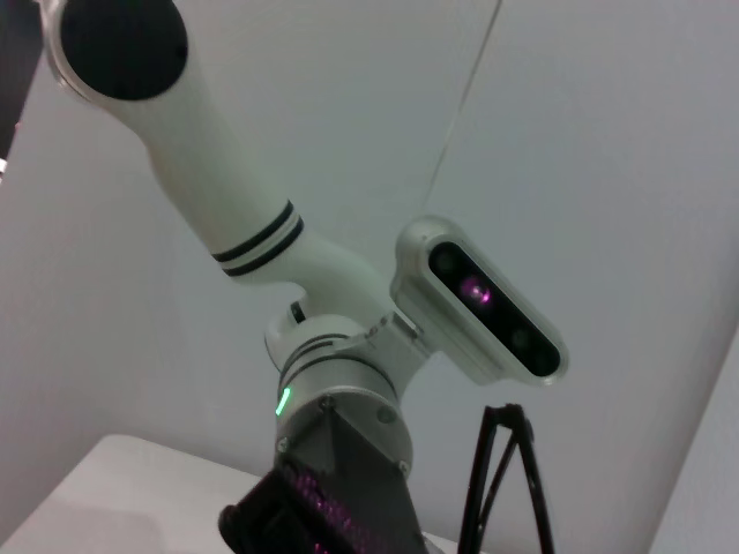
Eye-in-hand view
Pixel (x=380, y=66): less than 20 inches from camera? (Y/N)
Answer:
N
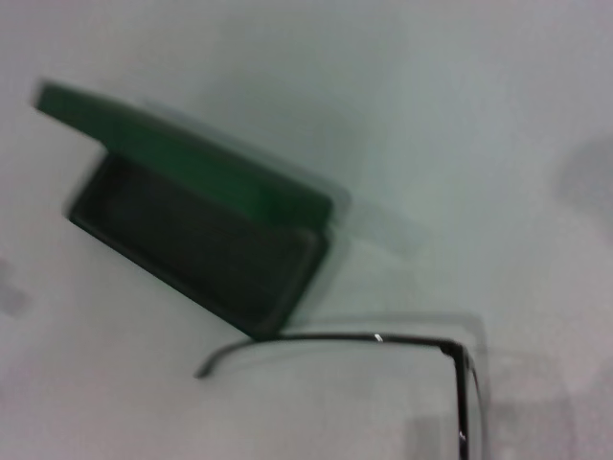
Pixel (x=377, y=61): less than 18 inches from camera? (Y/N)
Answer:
Y
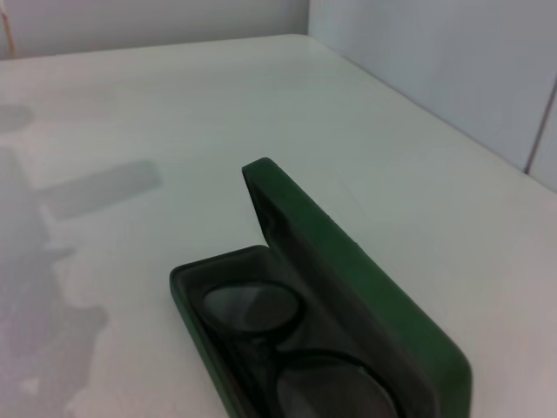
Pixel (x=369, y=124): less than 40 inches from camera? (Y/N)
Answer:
Y
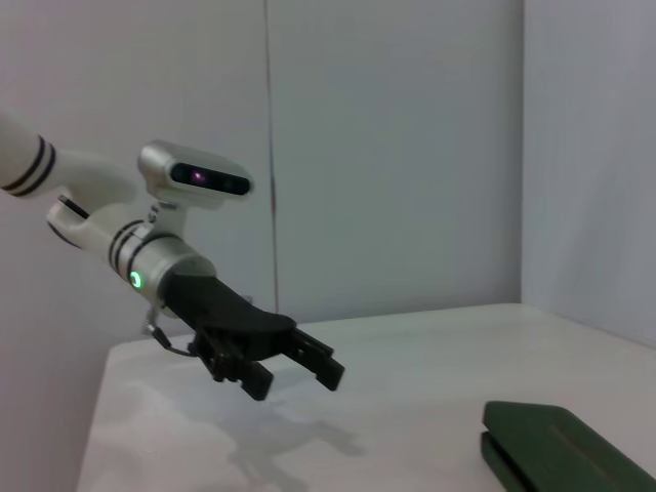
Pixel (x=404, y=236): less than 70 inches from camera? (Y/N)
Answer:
Y
